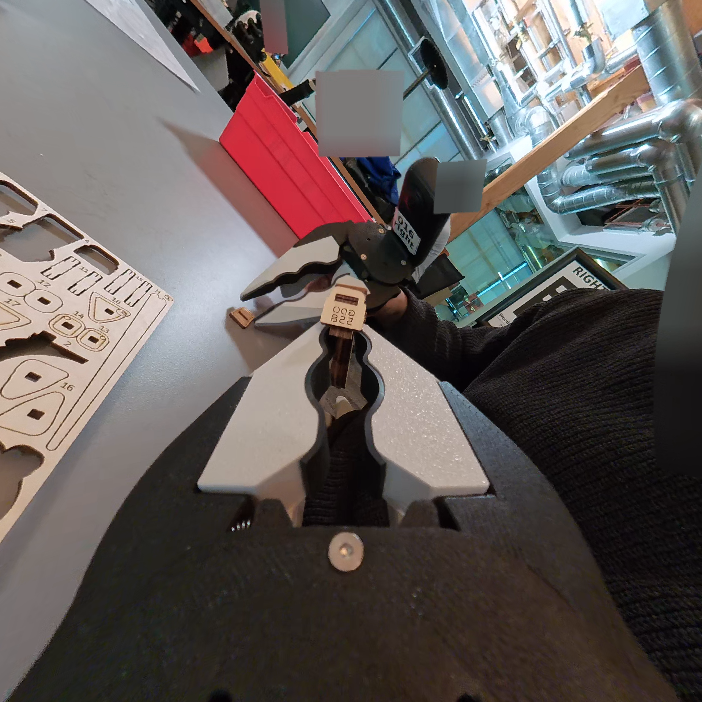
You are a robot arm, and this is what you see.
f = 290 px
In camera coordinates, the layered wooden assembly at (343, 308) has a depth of 11.6 cm.
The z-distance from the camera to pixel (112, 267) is 16.4 cm.
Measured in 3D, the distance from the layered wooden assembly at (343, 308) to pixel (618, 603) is 20.0 cm.
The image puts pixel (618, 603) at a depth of 14.7 cm.
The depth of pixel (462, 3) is 331.3 cm.
